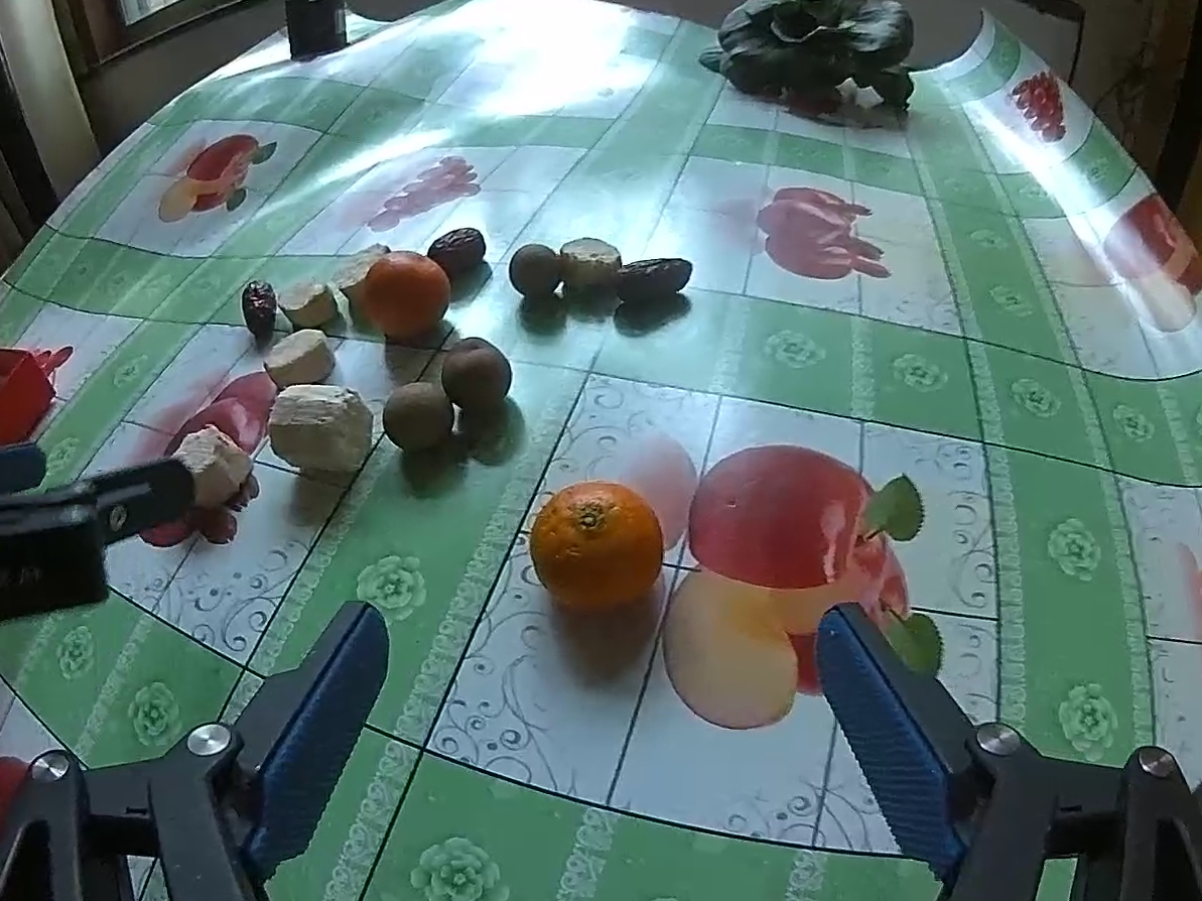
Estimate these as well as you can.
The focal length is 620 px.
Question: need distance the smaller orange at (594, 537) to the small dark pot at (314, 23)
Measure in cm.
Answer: Looks like 56.9 cm.

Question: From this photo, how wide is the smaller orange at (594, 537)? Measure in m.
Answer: 0.033 m, roughly.

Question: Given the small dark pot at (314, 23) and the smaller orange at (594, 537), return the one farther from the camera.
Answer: The more distant is the small dark pot.

